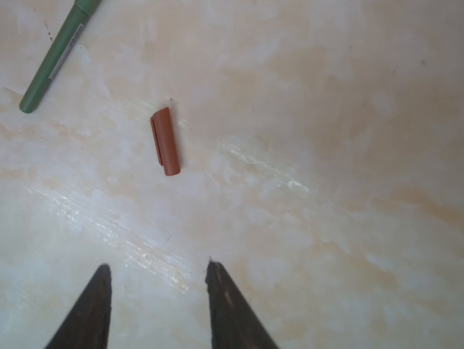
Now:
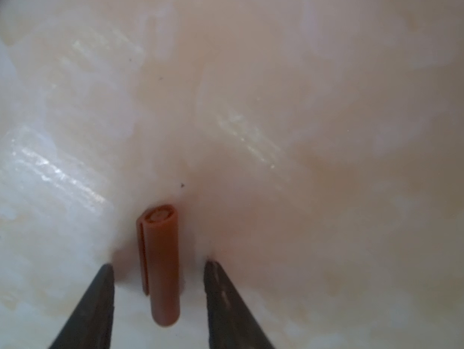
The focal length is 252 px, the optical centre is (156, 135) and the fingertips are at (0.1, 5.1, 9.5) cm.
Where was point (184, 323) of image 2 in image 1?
[183, 172]
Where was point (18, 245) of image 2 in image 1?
[92, 151]
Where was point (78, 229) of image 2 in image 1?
[122, 135]
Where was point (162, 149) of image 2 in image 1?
[158, 81]
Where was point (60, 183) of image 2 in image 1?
[112, 110]
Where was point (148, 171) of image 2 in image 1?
[153, 94]
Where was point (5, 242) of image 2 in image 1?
[85, 150]
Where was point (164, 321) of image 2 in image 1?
[171, 173]
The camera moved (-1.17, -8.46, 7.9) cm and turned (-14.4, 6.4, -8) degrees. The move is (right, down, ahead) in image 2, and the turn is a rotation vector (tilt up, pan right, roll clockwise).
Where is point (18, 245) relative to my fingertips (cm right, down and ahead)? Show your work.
Same point in image 1: (92, 151)
Lens distortion: small
With the camera's turn undone = (92, 151) rotated by (14.4, -6.4, 8) degrees = (62, 75)
Disparity in y = 75 - 245 = -170 px
Pixels from centre = 75 - 135 = -60 px
Depth = (focal length × move down - pixels from centre × move ahead) / disparity = (252 × (-8.46) - (-60) × 7.9) / (-170) = (-2131.92 - (-474)) / (-170) = -1657.92 / (-170) = 9.8 cm
Right of the camera ≈ -5.3 cm
Down from the camera ≈ 4.0 cm
Offset = (right, down, depth) - fingertips = (-5.3, 4.0, 9.8) - (0.1, 5.1, 9.5) = (-5.4, -1.1, 0.3) cm
Would the fingertips close on that exact spot? no
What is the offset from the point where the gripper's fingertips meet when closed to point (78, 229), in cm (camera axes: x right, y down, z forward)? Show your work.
Same point in image 1: (122, 135)
Lens distortion: small
With the camera's turn undone = (122, 135) rotated by (14.4, -6.4, 8) degrees = (96, 63)
Disparity in y = 63 - 229 = -166 px
Pixels from centre = 63 - 135 = -72 px
Depth = (focal length × move down - pixels from centre × move ahead) / disparity = (252 × (-8.46) - (-72) × 7.9) / (-166) = (-2131.92 - (-568.8)) / (-166) = -1563.12 / (-166) = 9.4 cm
Right of the camera ≈ -2.9 cm
Down from the camera ≈ 3.3 cm
Offset = (right, down, depth) - fingertips = (-2.9, 3.3, 9.4) - (0.1, 5.1, 9.5) = (-3.0, -1.8, -0.1) cm
Would the fingertips close on that exact spot? maybe
